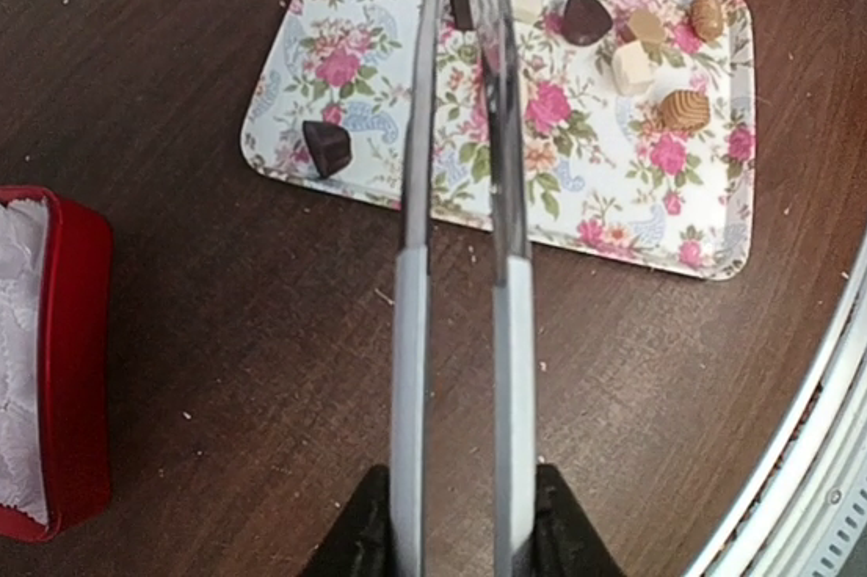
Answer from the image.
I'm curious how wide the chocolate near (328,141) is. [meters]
0.021 m.
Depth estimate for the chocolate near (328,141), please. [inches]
10.3 in.
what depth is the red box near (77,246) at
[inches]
8.9 in.
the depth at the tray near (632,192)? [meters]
0.293 m.
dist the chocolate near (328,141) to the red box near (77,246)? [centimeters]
14.6 cm.
